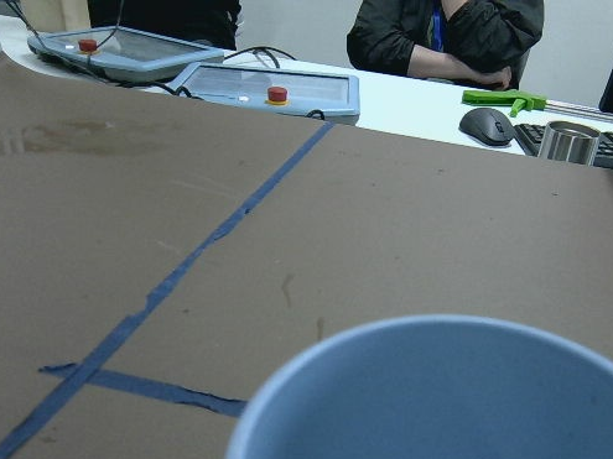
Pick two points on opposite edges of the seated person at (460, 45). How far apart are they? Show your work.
Physical span ≈ 45.7 cm
Edges: (347, 45), (535, 45)
Apparent span = 535 - 347 = 188 px
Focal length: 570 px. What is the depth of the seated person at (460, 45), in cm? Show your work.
Distance = focal length * physical span / apparent span = 570 * 45.7 / 188 = 138.6 cm
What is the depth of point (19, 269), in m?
0.320
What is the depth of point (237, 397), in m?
0.255
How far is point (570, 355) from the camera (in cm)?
18.2
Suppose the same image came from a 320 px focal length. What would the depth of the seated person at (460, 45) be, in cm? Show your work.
Distance = focal length * physical span / apparent span = 320 * 45.7 / 188 = 77.8 cm
